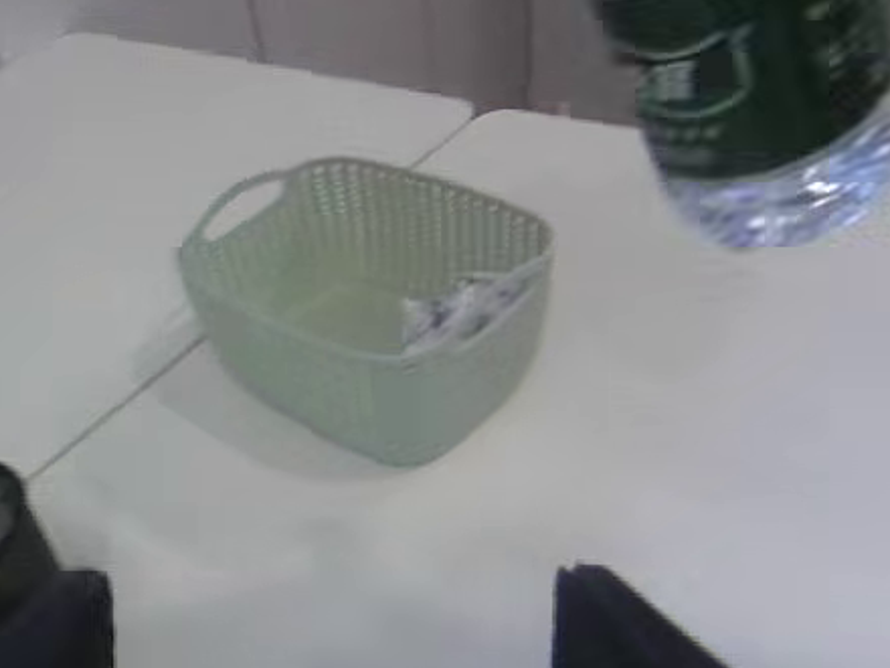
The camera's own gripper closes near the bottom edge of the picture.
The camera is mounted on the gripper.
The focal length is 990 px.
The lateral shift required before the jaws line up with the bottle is 88 mm right.
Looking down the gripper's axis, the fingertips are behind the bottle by 122 mm.
